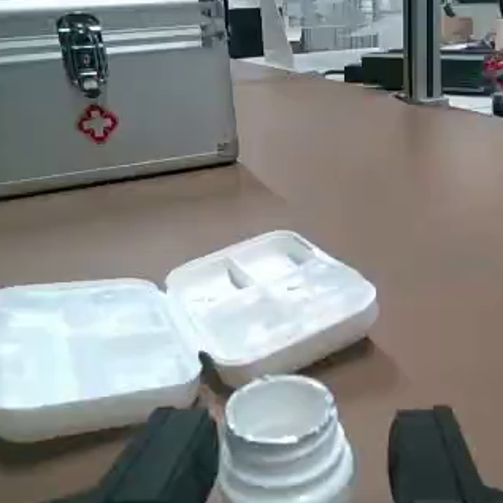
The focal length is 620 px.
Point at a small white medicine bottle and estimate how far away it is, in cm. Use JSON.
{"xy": [287, 483], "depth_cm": 13.6}
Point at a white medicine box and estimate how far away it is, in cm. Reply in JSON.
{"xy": [164, 327], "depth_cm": 26.7}
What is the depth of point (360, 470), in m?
0.201
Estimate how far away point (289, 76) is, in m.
1.251
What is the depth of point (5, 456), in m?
0.215
